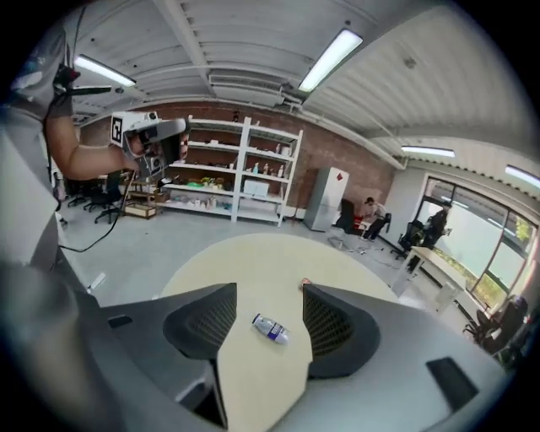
checking depth order, the spot at (149, 202) or the bottle at (272, 328) nearer the camera?
Should be the bottle at (272, 328).

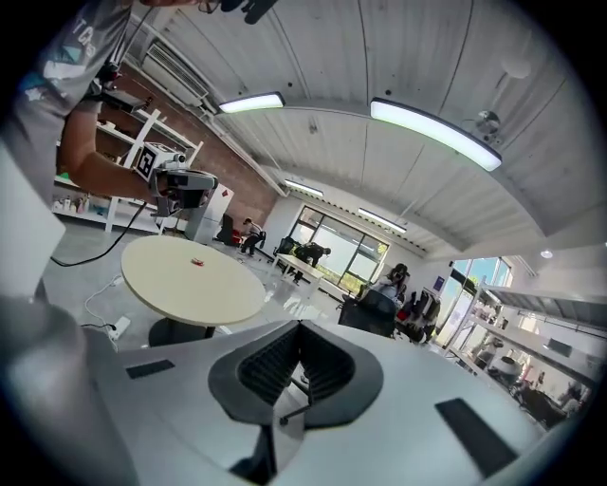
checking depth order, the spot at (259, 271) or the table at (181, 286) nearer the camera?
Should be the table at (181, 286).

